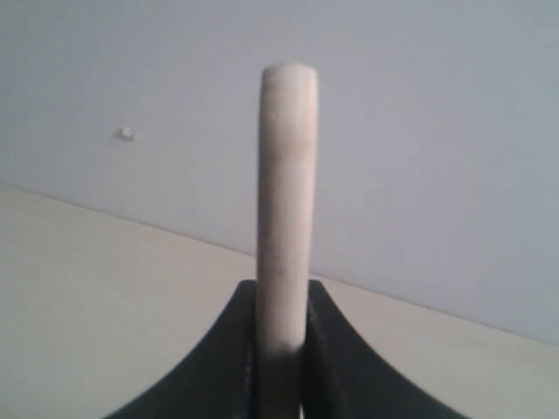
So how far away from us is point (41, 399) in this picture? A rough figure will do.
It's roughly 354 mm from the lens.
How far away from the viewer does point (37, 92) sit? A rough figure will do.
Around 525 mm.
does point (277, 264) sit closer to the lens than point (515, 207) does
Yes
